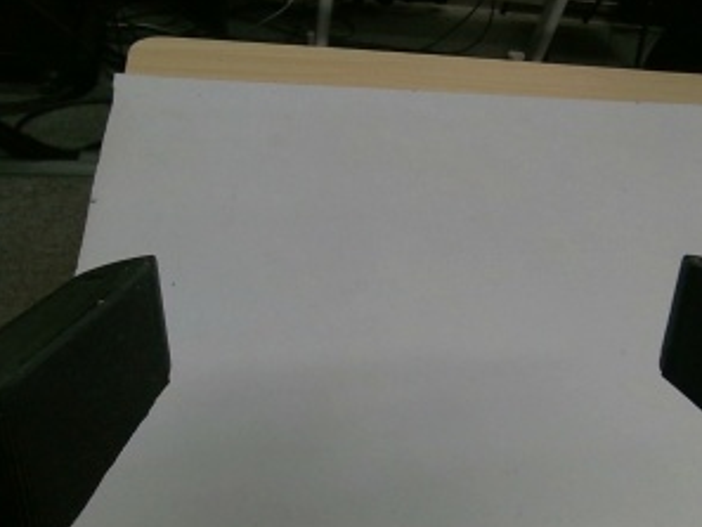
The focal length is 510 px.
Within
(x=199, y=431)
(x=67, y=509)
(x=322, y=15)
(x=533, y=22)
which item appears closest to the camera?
(x=67, y=509)

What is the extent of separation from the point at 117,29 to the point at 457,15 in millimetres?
1276

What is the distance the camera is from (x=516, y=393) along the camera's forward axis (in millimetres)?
221

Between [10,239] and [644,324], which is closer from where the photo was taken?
[644,324]

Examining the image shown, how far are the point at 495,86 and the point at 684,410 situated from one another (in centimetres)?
31.1

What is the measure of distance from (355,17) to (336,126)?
1.778 metres

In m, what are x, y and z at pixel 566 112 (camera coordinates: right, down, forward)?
(0.169, -0.118, 0.393)

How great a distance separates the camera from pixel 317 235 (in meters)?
0.268

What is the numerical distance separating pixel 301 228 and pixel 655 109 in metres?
0.338

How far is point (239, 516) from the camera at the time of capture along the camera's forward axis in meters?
0.176

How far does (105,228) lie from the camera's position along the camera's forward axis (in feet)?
0.822

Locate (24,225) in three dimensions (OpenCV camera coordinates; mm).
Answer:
(-646, -75, 1054)

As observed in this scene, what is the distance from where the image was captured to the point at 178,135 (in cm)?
30.4

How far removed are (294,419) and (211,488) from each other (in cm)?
3.8

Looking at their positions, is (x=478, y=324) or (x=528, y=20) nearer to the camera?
(x=478, y=324)

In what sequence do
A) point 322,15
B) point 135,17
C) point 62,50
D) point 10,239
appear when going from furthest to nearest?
point 135,17
point 322,15
point 62,50
point 10,239

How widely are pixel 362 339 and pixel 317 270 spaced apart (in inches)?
1.71

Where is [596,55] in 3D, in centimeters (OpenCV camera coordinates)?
(96.7, -81.8, 196.2)

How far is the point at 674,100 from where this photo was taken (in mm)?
479

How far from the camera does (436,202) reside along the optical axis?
0.298 metres

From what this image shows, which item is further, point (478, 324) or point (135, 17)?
point (135, 17)

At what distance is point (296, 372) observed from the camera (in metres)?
0.215

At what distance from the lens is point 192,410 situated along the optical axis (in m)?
0.198
